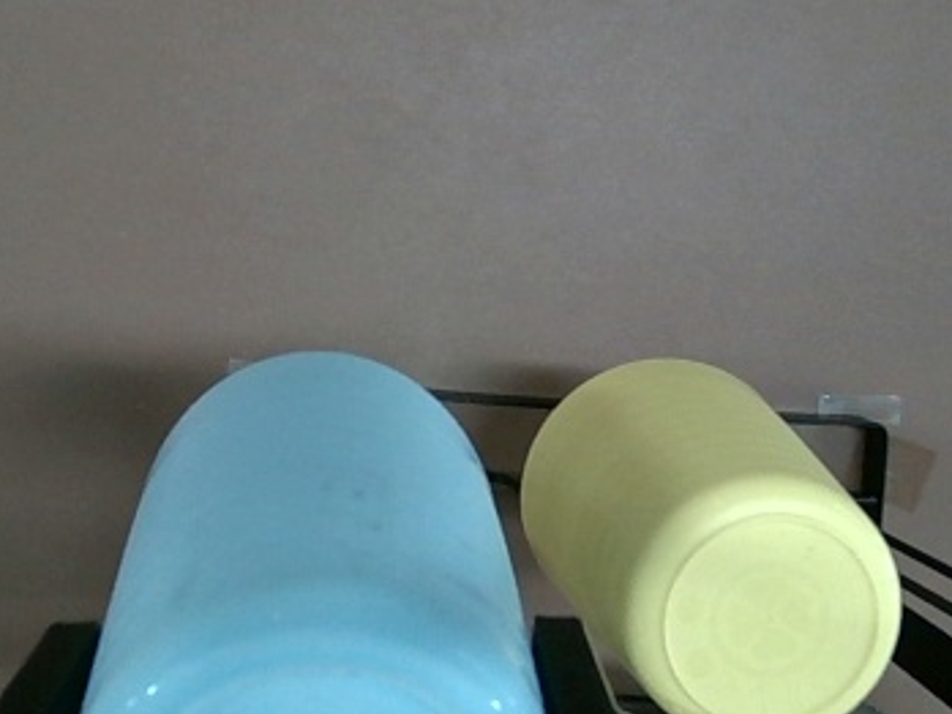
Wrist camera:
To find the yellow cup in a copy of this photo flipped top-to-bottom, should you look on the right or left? right
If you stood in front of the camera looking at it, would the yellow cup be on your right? no
